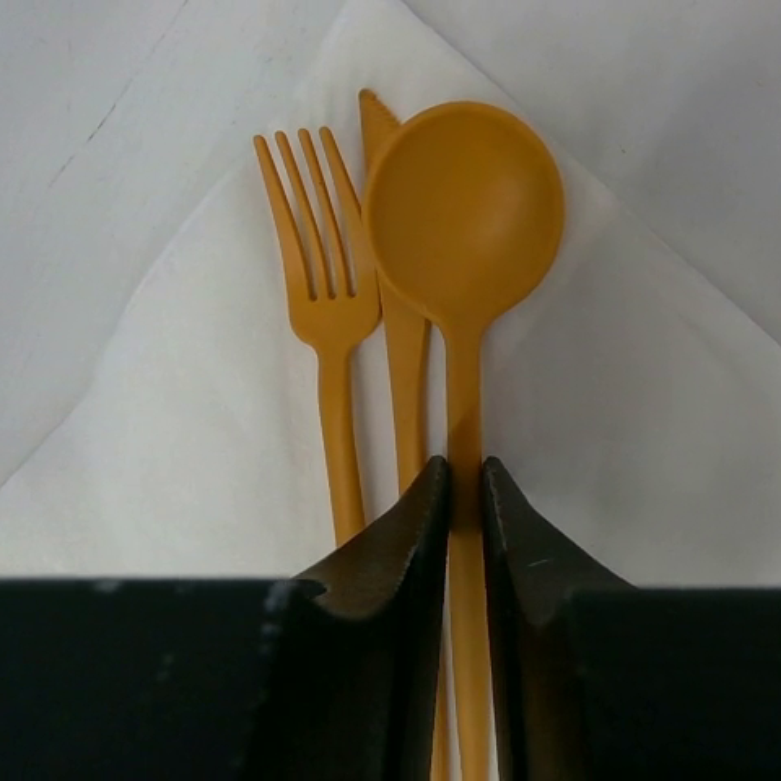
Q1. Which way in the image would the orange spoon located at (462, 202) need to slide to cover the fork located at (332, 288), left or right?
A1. left

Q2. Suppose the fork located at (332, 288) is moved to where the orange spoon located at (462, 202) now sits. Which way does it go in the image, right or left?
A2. right

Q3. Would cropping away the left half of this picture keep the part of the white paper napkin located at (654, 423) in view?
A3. yes

